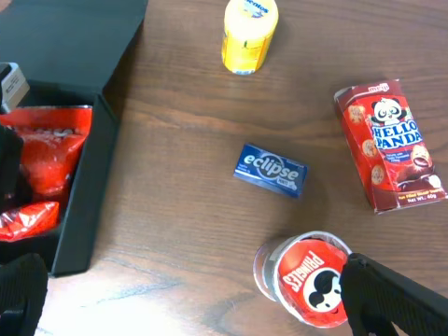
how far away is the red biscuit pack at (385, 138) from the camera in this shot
about 12.8 inches
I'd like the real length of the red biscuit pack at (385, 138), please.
about 5.5 inches
